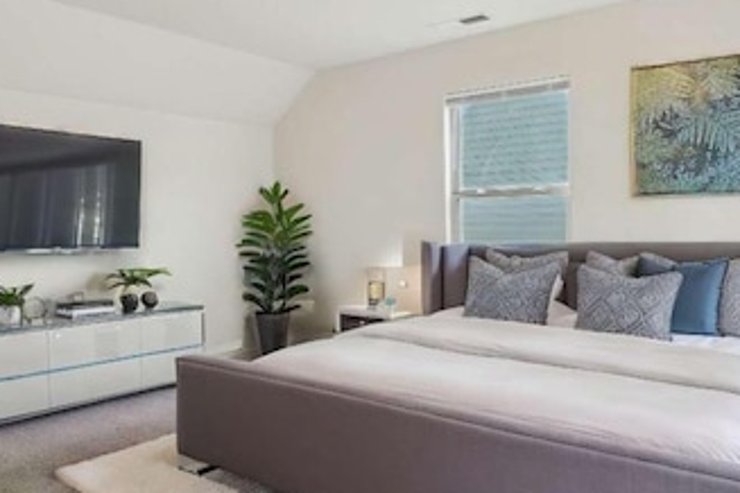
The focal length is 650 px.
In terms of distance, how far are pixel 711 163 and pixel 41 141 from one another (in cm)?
412

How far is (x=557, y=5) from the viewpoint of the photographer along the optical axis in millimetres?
4187

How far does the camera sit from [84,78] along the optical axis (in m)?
4.25

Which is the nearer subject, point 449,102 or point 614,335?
point 614,335

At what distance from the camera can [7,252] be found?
3953 mm

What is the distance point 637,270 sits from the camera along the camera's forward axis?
3.92 meters

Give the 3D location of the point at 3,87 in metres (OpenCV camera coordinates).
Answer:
(-2.42, -1.05, 3.96)

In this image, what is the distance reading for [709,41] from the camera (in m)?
4.00

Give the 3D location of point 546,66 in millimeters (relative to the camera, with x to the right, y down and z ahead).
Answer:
(1142, -1206, 4528)

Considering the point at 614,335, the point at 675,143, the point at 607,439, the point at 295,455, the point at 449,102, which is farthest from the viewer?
the point at 449,102

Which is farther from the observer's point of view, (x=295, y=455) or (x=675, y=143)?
(x=675, y=143)

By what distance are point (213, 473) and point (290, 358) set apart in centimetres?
67

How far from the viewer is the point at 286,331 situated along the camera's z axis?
566 centimetres

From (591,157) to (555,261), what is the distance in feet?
2.50

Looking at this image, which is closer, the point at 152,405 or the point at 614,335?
the point at 614,335

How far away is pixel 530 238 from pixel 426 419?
2710 millimetres

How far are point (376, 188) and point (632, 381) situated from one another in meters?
3.06

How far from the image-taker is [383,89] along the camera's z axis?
527cm

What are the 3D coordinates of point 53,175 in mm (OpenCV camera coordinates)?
(-2170, -487, 4164)

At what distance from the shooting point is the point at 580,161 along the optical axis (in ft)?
14.6

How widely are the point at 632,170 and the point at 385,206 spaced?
1818mm

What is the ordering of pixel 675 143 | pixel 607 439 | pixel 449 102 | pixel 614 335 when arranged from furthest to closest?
pixel 449 102
pixel 675 143
pixel 614 335
pixel 607 439

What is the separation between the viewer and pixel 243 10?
3935mm
